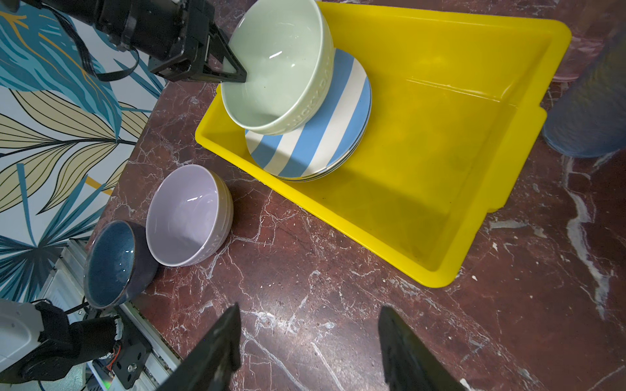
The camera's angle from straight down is 25 deg.
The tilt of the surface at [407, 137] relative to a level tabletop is 1 deg.
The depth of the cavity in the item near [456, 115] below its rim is 9.4 cm.
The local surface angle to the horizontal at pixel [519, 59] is 90 deg.
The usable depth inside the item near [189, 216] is 6.6 cm.
